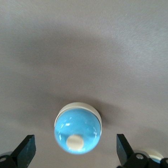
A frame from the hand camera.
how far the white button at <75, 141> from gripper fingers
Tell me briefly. From the fingertips, the distance to the white button at <75, 141> comes to 1.4 cm.
